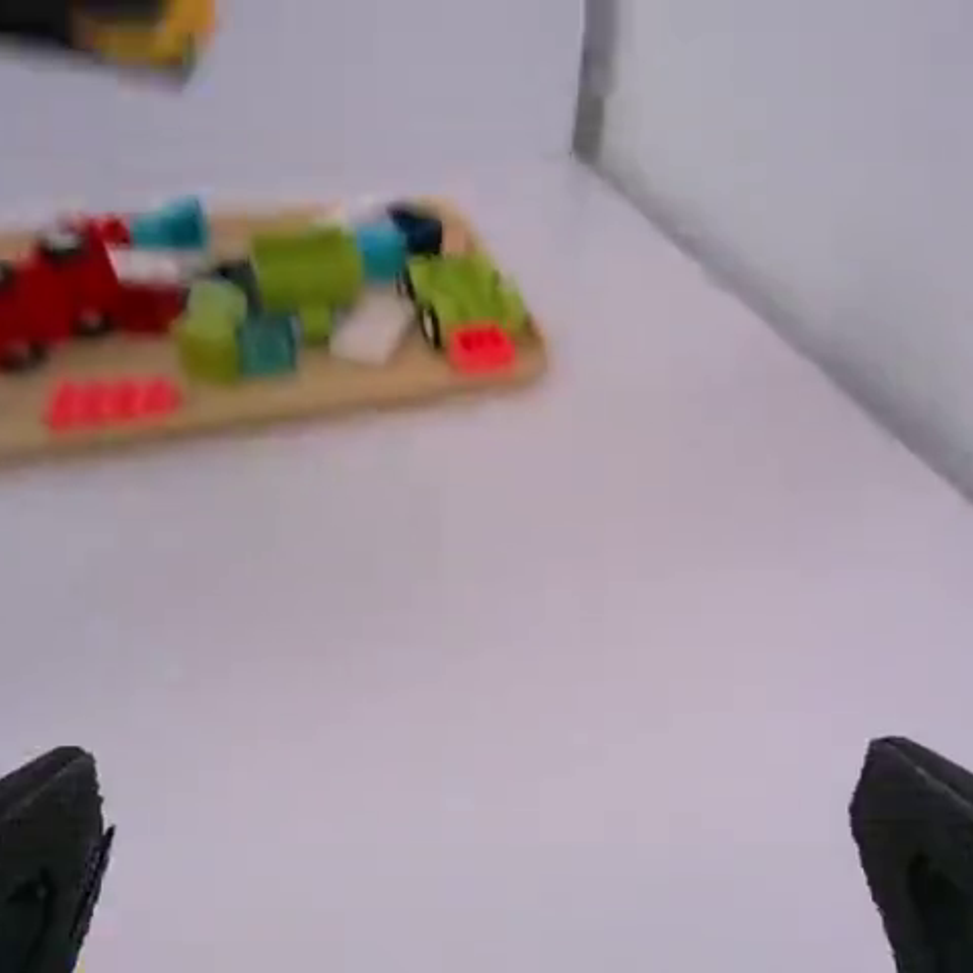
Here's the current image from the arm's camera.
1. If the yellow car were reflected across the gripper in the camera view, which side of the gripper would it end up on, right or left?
Right
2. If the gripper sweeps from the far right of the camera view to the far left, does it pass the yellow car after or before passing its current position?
After
